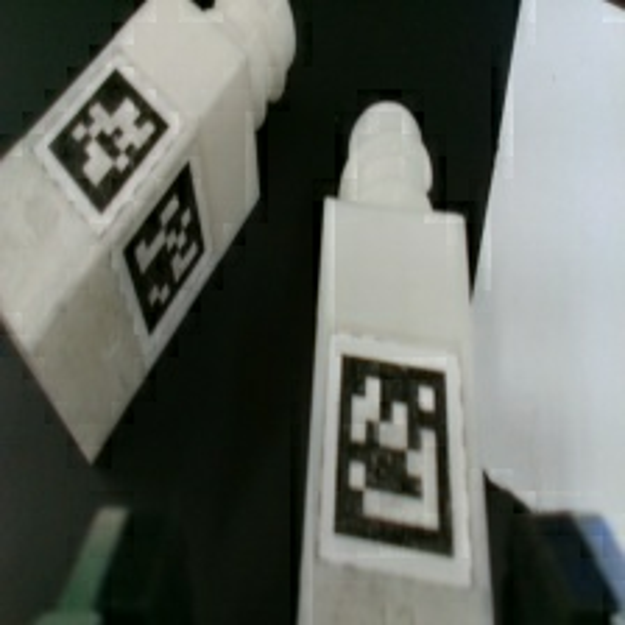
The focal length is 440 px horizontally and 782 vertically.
I need the actual distance from the spot at pixel <492, 126> to the spot at pixel <258, 562>, not the on-screen one. (Unit: centimetres) Answer in JSON. Answer: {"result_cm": 11.1}
Am I right that the spot at pixel <523, 244> is closer to the camera than the spot at pixel <258, 562>, or not? Answer in JSON. Answer: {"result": false}
the spot at pixel <570, 124> or the spot at pixel <124, 352> nearer to camera
Answer in JSON. Answer: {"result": "spot at pixel <124, 352>"}
Estimate the distance from the camera to the spot at pixel <492, 126>. (Unit: centimetres) Answer in JSON. Answer: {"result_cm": 15.0}
Say the depth of the spot at pixel <486, 199>. (Unit: centimetres) Answer in JSON. Answer: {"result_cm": 13.9}
Can you measure the spot at pixel <486, 199> to the spot at pixel <124, 352> in centimetres? Answer in JSON. Answer: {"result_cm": 10.8}
What depth would a depth sensor at the camera report for the spot at pixel <609, 249> in centimetres? Answer in JSON. Answer: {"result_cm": 13.2}
